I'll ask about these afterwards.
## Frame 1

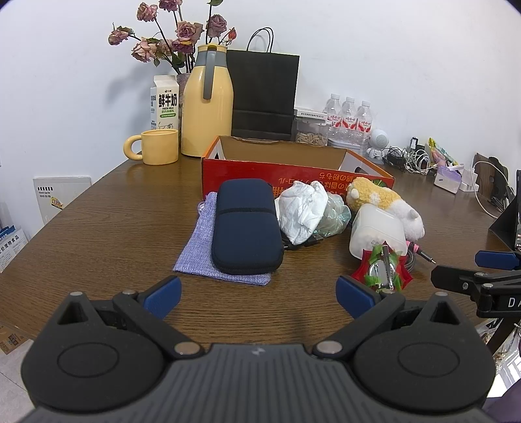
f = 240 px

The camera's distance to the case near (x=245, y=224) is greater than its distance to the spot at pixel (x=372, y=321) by 0.190 metres.
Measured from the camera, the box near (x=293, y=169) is 0.361 metres away.
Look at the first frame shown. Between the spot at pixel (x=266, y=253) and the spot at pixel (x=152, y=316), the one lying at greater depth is the spot at pixel (x=266, y=253).
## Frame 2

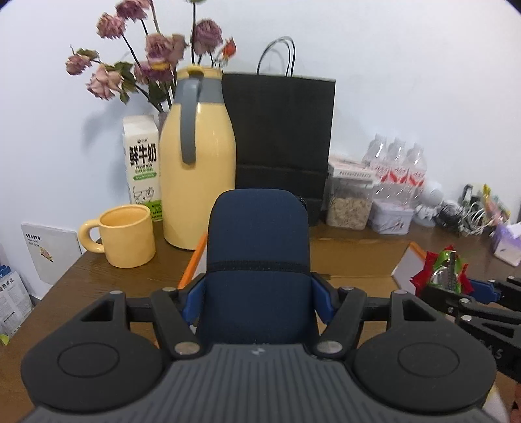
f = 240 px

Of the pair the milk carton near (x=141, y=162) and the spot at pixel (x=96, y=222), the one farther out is the milk carton near (x=141, y=162).
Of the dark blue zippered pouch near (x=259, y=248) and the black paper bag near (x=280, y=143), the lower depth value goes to the dark blue zippered pouch.
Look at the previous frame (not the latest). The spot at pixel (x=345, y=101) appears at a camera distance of 0.791 metres.
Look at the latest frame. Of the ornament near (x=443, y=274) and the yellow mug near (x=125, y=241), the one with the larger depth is the yellow mug.
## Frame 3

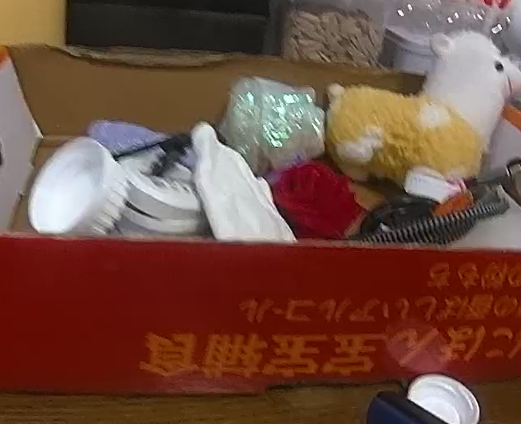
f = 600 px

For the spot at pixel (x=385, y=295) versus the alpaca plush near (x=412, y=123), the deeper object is the alpaca plush near (x=412, y=123).
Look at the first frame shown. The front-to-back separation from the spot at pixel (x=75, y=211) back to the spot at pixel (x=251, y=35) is 0.361 metres.
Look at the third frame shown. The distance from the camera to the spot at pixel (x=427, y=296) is 0.201 metres.
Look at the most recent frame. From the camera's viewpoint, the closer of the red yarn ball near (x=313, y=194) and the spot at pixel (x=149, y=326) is the spot at pixel (x=149, y=326).
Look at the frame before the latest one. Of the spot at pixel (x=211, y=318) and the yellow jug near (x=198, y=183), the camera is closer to the spot at pixel (x=211, y=318).
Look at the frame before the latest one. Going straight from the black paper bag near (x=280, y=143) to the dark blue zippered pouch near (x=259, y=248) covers 0.394 metres.
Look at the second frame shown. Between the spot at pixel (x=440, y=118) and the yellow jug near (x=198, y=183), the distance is 0.700 metres.
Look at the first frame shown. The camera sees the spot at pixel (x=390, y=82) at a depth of 0.760 metres.
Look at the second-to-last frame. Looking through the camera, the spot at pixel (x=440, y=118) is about 0.534 metres away.
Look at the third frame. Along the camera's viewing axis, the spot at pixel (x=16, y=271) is 0.166 metres out.
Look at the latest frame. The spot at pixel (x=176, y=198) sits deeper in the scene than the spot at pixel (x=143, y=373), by 0.035 metres.
